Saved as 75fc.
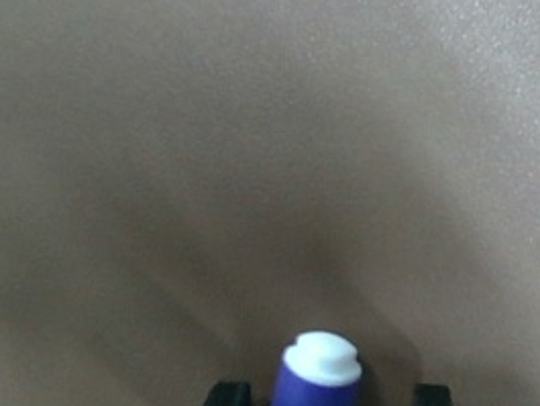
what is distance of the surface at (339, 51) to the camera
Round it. About 6 inches.
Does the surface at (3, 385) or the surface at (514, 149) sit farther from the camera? The surface at (3, 385) is further.
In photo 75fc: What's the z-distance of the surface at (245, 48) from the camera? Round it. Somewhere near 6 inches.
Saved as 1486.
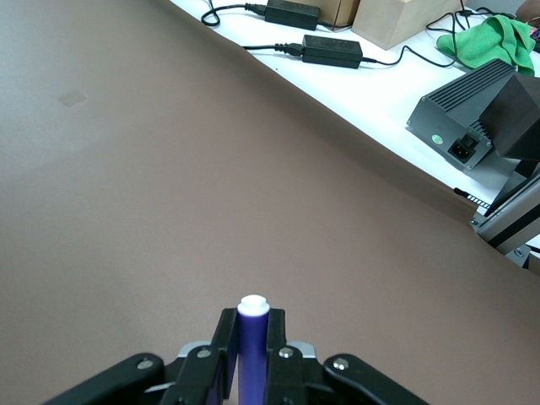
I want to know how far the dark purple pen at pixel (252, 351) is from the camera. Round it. The camera is 6 inches from the dark purple pen at pixel (252, 351).
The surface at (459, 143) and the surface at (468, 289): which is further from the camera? The surface at (459, 143) lies farther out.
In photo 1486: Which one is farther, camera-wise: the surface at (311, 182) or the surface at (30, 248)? It would be the surface at (311, 182).
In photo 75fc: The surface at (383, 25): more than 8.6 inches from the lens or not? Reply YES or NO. NO
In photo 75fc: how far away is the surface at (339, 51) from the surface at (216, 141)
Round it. The distance is about 1 inch.
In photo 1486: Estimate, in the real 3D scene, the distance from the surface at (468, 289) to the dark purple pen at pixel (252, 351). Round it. Close to 12 inches.
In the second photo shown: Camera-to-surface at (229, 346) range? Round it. Around 5 inches.
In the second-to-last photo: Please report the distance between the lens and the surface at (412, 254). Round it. Estimated at 6 inches.
